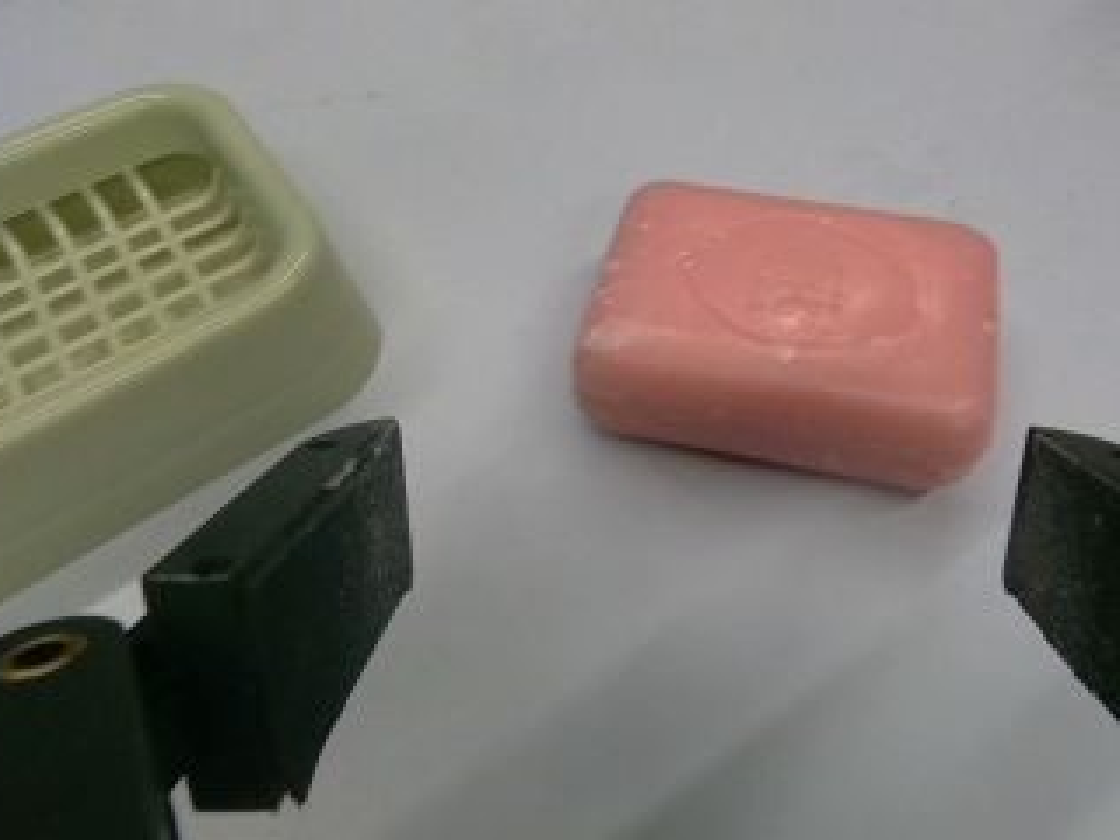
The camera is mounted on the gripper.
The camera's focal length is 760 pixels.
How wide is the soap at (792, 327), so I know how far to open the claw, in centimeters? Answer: 5.3cm
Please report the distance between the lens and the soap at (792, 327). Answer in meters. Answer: 0.137m
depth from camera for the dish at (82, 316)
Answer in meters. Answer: 0.159m
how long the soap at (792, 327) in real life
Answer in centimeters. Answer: 7.4cm
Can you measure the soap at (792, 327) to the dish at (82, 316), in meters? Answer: 0.147m
